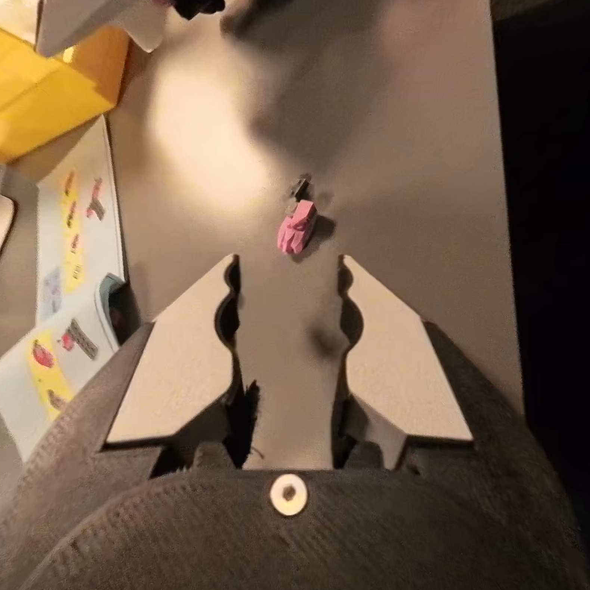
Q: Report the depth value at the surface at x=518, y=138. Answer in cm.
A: 13.2cm
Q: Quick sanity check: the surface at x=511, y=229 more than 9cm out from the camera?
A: yes
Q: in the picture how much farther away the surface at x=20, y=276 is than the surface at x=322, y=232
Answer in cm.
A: 15.9cm
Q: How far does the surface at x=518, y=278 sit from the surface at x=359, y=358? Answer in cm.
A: 8.7cm
